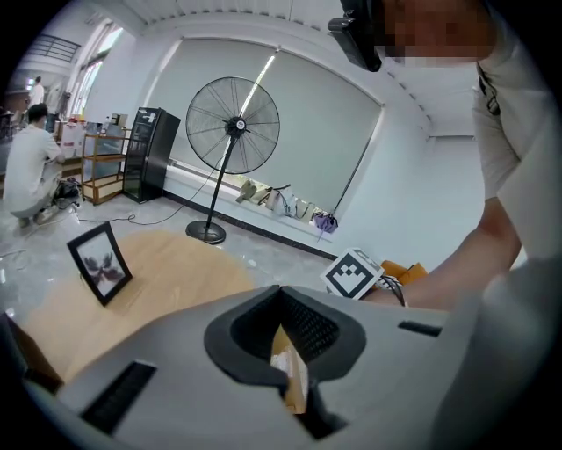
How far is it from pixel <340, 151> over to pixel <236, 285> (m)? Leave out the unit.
2.01
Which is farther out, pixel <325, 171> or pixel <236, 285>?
pixel <325, 171>
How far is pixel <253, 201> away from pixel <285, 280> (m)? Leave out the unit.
0.99
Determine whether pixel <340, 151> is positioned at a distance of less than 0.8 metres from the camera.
No
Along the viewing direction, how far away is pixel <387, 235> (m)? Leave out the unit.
1.94
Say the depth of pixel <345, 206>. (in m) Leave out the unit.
1.78
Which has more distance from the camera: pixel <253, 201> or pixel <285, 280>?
pixel <253, 201>
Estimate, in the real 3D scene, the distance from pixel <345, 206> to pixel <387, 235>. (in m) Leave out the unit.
1.07
